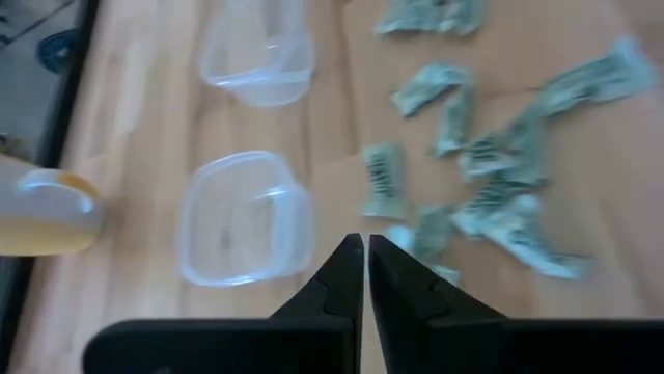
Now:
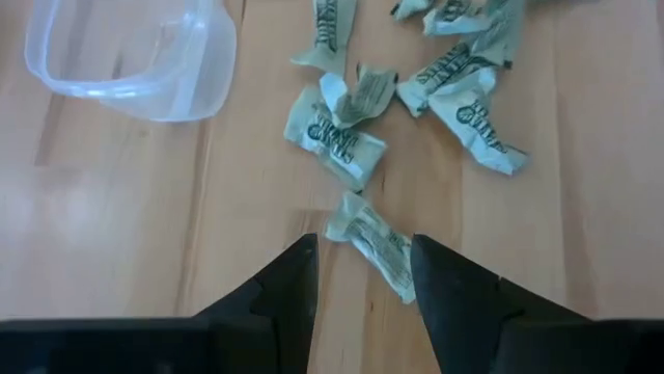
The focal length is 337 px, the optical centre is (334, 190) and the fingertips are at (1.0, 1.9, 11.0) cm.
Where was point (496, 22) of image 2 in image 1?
[521, 151]
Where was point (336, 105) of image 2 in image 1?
[407, 247]
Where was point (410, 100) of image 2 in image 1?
[465, 228]
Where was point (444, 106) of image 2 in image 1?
[496, 231]
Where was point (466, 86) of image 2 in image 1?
[511, 212]
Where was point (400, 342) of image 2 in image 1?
out of view
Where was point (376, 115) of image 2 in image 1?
[440, 248]
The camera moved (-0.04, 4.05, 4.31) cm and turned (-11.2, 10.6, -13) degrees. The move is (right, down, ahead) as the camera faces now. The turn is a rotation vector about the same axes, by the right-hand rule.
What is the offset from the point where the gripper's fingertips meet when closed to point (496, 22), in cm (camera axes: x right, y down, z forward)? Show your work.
Same point in image 1: (521, 151)
Lens distortion: small
Without the rotation = (521, 151) rotated by (11.2, -10.6, 13) degrees = (461, 123)
Disparity in y = 123 - 22 = 101 px
Pixels from centre = 123 - 190 = -67 px
Depth = (focal length * move down - pixels from centre * move ahead) / disparity = (337 * 4.05 - (-67) * 4.31) / 101 = (1364.85 - (-288.77)) / 101 = 1653.62 / 101 = 16.4 cm
Right of the camera = (x - centre x) * depth / focal length = (496 - 334) * 16.4 / 337 = 7.9 cm
Down from the camera = (y - centre y) * depth / focal length = (22 - 190) * 16.4 / 337 = -8.2 cm
Offset = (right, down, depth) - fingertips = (7.9, -8.2, 16.4) - (1.0, 1.9, 11.0) = (6.9, -10.1, 5.4) cm
Between the fingers? no
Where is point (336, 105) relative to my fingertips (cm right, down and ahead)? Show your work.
Same point in image 1: (407, 247)
Lens distortion: small
Without the rotation = (407, 247) rotated by (11.2, -10.6, 13) degrees = (336, 188)
Disparity in y = 188 - 105 = 83 px
Pixels from centre = 188 - 190 = -2 px
Depth = (focal length * move down - pixels from centre * move ahead) / disparity = (337 * 4.05 - (-2) * 4.31) / 83 = (1364.85 - (-8.62)) / 83 = 1373.47 / 83 = 16.5 cm
Right of the camera = (x - centre x) * depth / focal length = (336 - 334) * 16.5 / 337 = 0.1 cm
Down from the camera = (y - centre y) * depth / focal length = (105 - 190) * 16.5 / 337 = -4.2 cm
Offset = (right, down, depth) - fingertips = (0.1, -4.2, 16.5) - (1.0, 1.9, 11.0) = (-0.9, -6.1, 5.5) cm
Between the fingers? no
